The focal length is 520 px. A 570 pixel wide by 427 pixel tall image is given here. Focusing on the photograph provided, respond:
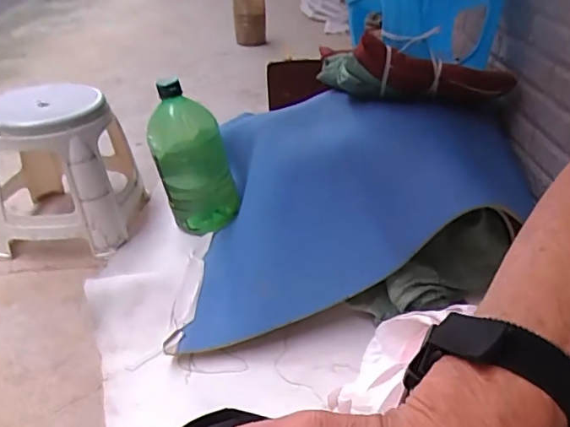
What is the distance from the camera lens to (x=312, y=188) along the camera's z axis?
1.239 meters

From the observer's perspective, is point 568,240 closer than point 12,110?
Yes

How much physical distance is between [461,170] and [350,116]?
0.313 m

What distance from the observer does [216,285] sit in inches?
45.63

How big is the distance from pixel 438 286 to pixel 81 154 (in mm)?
789

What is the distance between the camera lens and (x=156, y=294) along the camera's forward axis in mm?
1033

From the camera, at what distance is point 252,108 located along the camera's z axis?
2.392m

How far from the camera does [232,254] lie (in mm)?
1239

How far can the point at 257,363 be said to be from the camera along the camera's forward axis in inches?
35.76

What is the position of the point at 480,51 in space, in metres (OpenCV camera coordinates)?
(0.460, -0.380, 1.193)

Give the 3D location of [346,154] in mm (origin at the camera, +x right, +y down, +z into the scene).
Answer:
(139, -134, 1163)

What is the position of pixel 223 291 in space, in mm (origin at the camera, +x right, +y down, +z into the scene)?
(-136, 174, 1168)

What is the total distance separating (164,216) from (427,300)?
738 mm

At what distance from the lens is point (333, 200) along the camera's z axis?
125.8 centimetres

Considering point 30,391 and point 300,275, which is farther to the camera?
point 300,275

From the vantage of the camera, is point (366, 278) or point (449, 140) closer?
point (449, 140)

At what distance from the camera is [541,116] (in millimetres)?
1003

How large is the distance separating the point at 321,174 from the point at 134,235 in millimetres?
498

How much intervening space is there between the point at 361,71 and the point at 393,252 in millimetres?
493

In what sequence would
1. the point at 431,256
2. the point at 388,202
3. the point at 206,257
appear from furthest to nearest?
the point at 388,202, the point at 206,257, the point at 431,256

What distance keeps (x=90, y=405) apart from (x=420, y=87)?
90.4 centimetres

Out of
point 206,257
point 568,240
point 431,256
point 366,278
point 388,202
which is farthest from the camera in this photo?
point 366,278

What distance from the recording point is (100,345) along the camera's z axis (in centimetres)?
96.5
